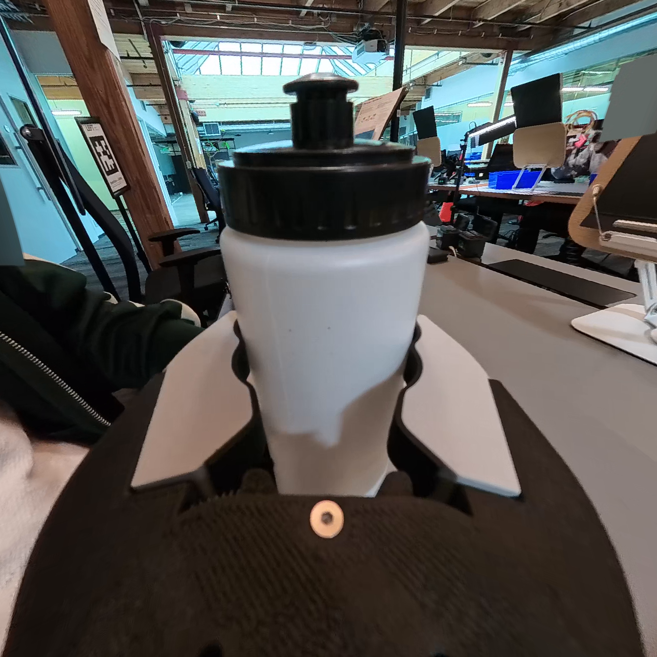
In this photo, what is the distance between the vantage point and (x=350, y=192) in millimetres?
68

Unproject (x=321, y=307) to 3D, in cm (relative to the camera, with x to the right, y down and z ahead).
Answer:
(-0.2, -0.6, 7.9)

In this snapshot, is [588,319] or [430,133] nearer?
[588,319]

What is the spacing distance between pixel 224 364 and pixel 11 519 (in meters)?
0.22

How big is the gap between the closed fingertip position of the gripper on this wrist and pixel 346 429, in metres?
0.06

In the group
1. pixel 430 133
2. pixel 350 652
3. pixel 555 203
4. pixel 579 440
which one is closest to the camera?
pixel 350 652

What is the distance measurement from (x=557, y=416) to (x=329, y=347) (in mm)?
332

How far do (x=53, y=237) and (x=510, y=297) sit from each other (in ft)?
17.81

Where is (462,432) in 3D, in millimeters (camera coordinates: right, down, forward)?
(35, 27, 72)

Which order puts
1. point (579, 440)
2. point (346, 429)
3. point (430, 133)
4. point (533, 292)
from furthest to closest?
point (430, 133) → point (533, 292) → point (579, 440) → point (346, 429)

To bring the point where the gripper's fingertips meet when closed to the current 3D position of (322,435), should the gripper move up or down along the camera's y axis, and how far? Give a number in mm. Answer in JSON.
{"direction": "down", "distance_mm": 49}

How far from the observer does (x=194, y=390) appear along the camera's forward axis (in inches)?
3.23

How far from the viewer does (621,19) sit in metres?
4.72

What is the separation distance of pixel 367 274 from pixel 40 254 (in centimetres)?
509.7

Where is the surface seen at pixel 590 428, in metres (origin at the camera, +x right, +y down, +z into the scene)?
(0.264, 0.101, 0.278)

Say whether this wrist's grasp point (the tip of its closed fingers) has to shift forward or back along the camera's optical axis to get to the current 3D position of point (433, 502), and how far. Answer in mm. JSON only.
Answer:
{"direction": "back", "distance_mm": 92}

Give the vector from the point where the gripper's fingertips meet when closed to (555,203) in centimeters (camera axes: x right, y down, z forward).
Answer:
(137.9, -75.5, 153.0)

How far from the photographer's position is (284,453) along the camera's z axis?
0.402 feet

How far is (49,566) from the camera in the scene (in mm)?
47

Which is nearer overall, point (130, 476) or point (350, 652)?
point (350, 652)

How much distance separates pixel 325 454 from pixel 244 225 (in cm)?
9.2

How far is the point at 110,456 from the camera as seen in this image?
64mm

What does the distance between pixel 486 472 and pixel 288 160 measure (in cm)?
8.7

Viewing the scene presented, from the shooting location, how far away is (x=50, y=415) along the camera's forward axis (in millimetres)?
241

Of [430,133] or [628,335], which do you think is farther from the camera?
[430,133]

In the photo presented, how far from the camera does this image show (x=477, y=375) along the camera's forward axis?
9.0 cm

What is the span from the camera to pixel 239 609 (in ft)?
0.13
